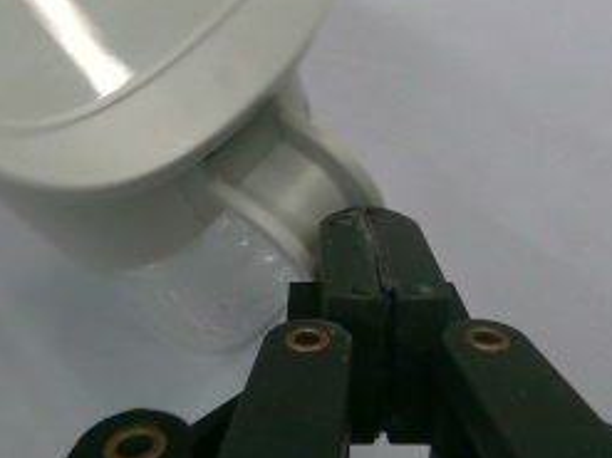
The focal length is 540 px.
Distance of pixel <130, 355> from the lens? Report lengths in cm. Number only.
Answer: 18.2
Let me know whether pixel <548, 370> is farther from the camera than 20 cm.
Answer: No
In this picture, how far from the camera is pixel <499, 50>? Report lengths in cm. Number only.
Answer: 21.5
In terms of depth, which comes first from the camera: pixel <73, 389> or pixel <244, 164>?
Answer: pixel <244, 164>
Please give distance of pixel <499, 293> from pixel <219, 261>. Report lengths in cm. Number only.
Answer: 9.5
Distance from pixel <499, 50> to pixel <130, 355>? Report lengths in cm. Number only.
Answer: 18.2
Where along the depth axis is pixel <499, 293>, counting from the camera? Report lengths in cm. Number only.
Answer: 16.9
